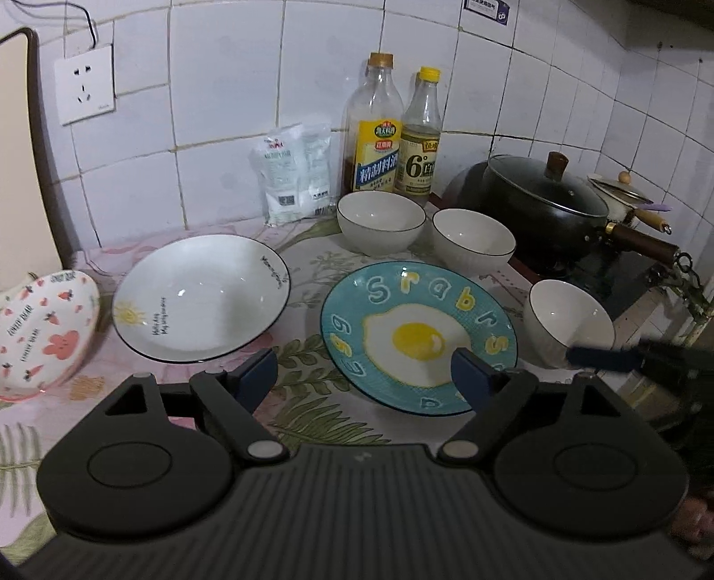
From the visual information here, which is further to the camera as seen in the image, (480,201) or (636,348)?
(480,201)

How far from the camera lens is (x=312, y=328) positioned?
13.35 inches

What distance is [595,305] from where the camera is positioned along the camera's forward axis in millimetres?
329

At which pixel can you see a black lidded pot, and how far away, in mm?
(545,201), 446 mm

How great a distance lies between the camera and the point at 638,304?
2.118 feet

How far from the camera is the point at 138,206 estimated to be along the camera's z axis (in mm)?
402

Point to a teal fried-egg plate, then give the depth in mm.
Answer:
(417, 337), 336 mm

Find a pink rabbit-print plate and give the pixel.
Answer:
[43,333]

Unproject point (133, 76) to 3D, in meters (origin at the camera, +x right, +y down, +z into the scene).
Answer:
(-0.289, -0.254, 0.292)

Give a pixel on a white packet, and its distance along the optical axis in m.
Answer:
(295, 174), 0.452 m

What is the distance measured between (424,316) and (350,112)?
1.044 feet

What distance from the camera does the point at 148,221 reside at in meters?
0.42

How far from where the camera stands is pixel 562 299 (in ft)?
1.16

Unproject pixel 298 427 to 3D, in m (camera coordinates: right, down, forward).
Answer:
(-0.051, 0.125, 0.252)

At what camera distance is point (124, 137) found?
1.097 ft

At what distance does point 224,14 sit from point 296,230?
331 millimetres

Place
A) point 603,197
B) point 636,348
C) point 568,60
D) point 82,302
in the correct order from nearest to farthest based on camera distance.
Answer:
point 636,348 → point 82,302 → point 568,60 → point 603,197

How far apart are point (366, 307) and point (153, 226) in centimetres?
34.5

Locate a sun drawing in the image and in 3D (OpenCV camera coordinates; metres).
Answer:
(130, 314), at (-0.246, 0.041, 0.294)

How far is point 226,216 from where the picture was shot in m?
0.48

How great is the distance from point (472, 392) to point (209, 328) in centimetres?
28.0

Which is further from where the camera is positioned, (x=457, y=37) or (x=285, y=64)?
(x=457, y=37)
